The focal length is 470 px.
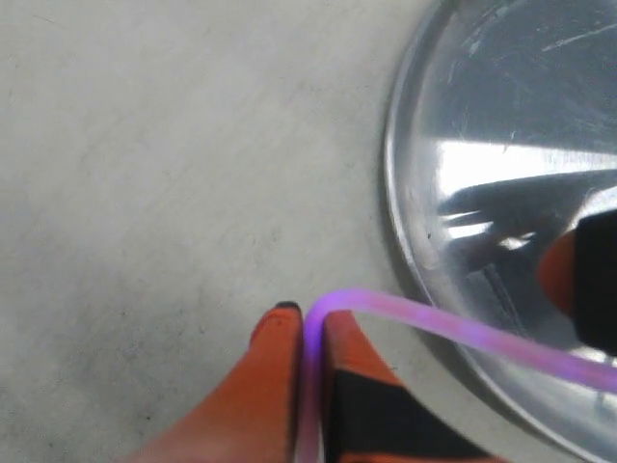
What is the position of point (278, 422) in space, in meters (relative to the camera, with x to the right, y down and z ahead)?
(-0.004, 0.030, 0.068)

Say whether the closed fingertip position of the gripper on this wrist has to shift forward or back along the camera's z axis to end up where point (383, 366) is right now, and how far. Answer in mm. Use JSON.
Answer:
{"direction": "back", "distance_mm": 33}

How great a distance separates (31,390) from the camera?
0.219m

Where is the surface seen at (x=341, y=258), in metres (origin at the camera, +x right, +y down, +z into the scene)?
(0.015, 0.022, 0.214)

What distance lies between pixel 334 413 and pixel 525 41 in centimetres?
20.6

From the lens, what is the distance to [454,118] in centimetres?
22.0

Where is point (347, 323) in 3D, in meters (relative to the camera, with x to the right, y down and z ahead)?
(0.009, 0.025, 0.103)

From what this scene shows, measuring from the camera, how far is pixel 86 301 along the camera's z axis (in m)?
0.222

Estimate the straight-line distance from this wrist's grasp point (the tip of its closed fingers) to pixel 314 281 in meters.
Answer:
0.094

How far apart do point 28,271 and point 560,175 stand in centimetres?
24.9

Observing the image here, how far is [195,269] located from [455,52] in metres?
0.157

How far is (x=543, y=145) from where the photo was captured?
216mm

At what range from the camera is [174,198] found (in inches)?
8.85

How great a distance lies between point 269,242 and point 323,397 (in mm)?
125

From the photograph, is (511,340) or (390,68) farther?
(390,68)

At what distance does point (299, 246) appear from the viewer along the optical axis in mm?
216

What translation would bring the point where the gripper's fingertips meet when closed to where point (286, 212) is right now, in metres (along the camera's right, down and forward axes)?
(-0.011, -0.030, 0.100)

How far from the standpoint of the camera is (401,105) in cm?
21.3

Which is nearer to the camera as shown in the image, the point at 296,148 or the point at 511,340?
the point at 511,340

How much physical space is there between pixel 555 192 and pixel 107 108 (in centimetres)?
21.3

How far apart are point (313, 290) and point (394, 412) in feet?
0.467

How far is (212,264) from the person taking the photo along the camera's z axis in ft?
0.717

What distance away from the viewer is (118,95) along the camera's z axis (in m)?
0.235

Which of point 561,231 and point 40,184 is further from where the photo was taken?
point 40,184

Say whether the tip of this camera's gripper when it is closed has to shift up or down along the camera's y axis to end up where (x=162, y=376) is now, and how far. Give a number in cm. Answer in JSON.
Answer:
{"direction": "down", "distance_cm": 4.3}
